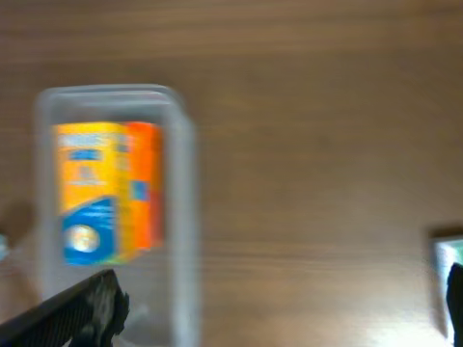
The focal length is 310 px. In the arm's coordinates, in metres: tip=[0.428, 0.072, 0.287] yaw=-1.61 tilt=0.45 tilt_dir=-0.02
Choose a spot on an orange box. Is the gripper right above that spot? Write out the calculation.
Orange box: pixel (144, 131)
Spot straight below the gripper: (273, 204)
Offset right in the picture ≈ -0.146 m
Offset up in the picture ≈ 0.083 m
Picture right, in the arm's axes = (cos(yaw), sin(yaw)) = (cos(-1.61), sin(-1.61)) = (-0.039, -0.999)
Picture up, in the arm's axes = (-sin(yaw), cos(yaw)) = (0.999, -0.039)
Move = offset right × picture right + offset up × picture up = -0.146 × (-0.039, -0.999) + 0.083 × (0.999, -0.039) = (0.089, 0.143) m
Target = tip + move = (0.428, 0.072) + (0.089, 0.143) = (0.517, 0.215) m
Length of the move = √(0.089² + 0.143²) = 0.168 m
Lined up (within 0.02 m)? 0.168 ≥ 0.02, so no
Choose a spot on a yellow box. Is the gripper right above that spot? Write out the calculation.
Yellow box: pixel (93, 148)
Spot straight below the gripper: (273, 204)
Offset right in the picture ≈ -0.180 m
Offset up in the picture ≈ 0.060 m
Picture right, in the arm's axes = (cos(yaw), sin(yaw)) = (cos(-1.61), sin(-1.61)) = (-0.039, -0.999)
Picture up, in the arm's axes = (-sin(yaw), cos(yaw)) = (0.999, -0.039)
Move = offset right × picture right + offset up × picture up = -0.180 × (-0.039, -0.999) + 0.060 × (0.999, -0.039) = (0.067, 0.177) m
Target = tip + move = (0.428, 0.072) + (0.067, 0.177) = (0.495, 0.249) m
Length of the move = √(0.067² + 0.177²) = 0.189 m
Lined up (within 0.02 m)? 0.189 ≥ 0.02, so no
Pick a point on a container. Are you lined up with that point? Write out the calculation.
Container: pixel (159, 278)
Spot straight below the gripper: (273, 204)
Offset right in the picture ≈ -0.143 m
Offset up in the picture ≈ -0.096 m
Picture right, in the arm's axes = (cos(yaw), sin(yaw)) = (cos(-1.61), sin(-1.61)) = (-0.039, -0.999)
Picture up, in the arm's axes = (-sin(yaw), cos(yaw)) = (0.999, -0.039)
Move = offset right × picture right + offset up × picture up = -0.143 × (-0.039, -0.999) + (-0.096) × (0.999, -0.039) = (-0.090, 0.147) m
Target = tip + move = (0.428, 0.072) + (-0.090, 0.147) = (0.338, 0.219) m
Length of the move = √((-0.090)² + 0.147²) = 0.172 m
Lined up (within 0.02 m)? 0.172 ≥ 0.02, so no
